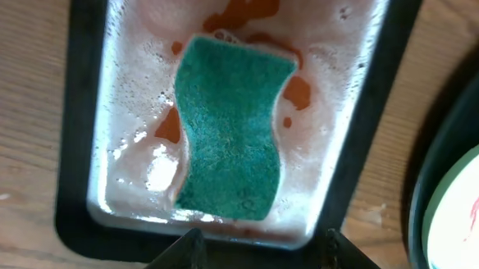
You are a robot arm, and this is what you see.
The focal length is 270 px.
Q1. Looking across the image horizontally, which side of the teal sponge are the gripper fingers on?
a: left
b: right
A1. b

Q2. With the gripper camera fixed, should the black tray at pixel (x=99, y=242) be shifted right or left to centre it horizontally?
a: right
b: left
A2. a

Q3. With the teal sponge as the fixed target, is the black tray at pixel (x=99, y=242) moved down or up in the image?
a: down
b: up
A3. b

